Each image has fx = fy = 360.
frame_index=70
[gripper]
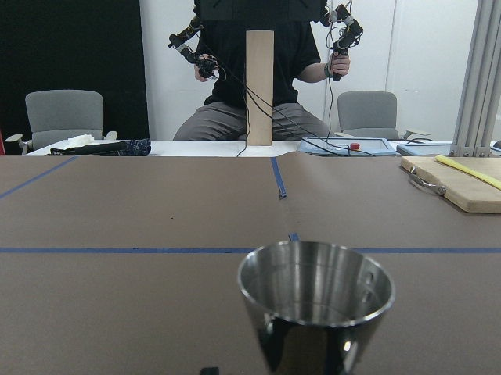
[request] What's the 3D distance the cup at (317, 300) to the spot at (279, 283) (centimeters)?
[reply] 1.6 centimeters.
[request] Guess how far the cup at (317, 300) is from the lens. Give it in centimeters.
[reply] 13.6 centimeters.
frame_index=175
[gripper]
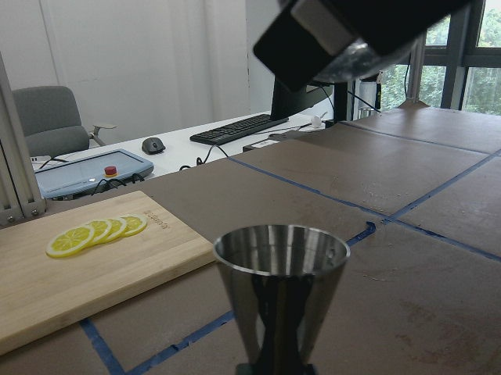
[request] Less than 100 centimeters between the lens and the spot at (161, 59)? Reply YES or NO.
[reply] NO.
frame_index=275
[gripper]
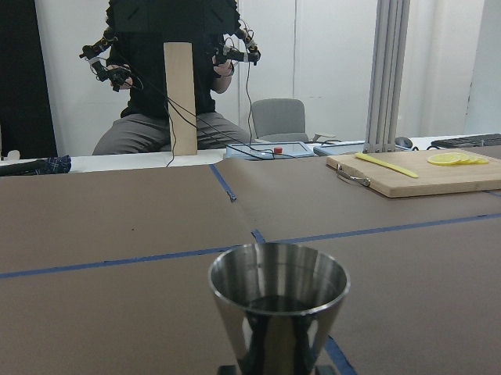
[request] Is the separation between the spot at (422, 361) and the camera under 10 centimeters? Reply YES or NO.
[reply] NO.
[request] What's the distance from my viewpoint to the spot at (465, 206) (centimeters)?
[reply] 52.2 centimeters.
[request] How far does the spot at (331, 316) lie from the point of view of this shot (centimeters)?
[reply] 11.8 centimeters.
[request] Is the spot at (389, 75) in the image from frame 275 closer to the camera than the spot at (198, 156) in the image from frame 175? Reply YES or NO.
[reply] YES.
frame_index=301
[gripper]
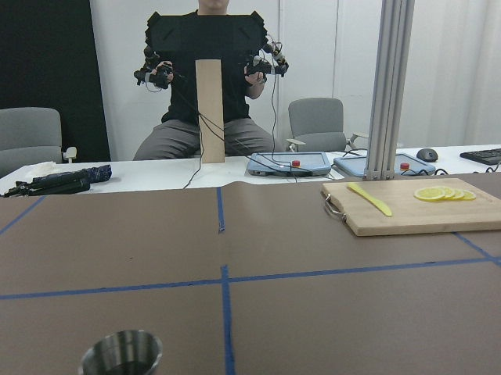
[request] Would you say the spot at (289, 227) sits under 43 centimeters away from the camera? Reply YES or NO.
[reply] NO.
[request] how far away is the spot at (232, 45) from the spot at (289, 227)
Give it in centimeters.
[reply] 90.3 centimeters.
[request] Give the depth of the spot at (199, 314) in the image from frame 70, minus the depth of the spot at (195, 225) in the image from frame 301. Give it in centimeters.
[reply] -40.1 centimeters.
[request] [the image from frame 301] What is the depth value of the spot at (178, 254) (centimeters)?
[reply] 57.8 centimeters.
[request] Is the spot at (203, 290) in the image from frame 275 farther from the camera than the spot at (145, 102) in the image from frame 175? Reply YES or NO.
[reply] NO.
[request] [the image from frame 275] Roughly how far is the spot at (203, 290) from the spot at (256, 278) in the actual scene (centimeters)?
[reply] 19.1 centimeters.
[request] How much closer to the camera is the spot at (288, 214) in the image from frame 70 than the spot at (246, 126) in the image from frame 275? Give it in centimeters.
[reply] 226.2 centimeters.
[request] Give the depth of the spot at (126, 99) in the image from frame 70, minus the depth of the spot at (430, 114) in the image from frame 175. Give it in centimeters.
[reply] 127.6 centimeters.
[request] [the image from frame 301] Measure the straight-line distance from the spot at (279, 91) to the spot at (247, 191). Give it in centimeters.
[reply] 200.6 centimeters.
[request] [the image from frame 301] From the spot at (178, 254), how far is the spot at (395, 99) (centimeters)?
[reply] 59.1 centimeters.
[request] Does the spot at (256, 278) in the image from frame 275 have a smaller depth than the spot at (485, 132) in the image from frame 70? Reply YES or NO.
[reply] YES.
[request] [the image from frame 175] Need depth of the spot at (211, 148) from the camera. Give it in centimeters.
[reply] 113.8 centimeters.
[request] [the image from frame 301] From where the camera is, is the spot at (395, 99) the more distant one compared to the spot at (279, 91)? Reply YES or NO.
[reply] NO.
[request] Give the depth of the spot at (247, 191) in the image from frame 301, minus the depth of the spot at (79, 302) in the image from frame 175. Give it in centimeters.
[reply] 48.6 centimeters.
